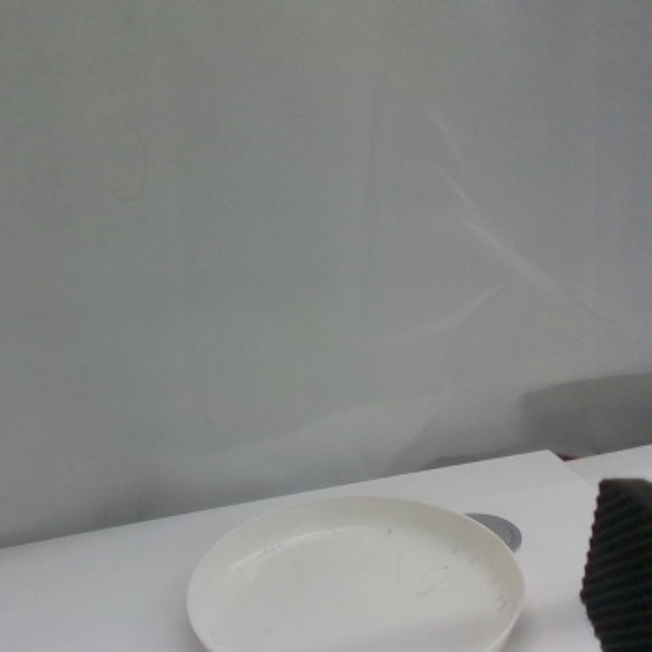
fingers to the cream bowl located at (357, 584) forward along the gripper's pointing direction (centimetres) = 30.7
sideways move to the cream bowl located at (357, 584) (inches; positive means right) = 2.9
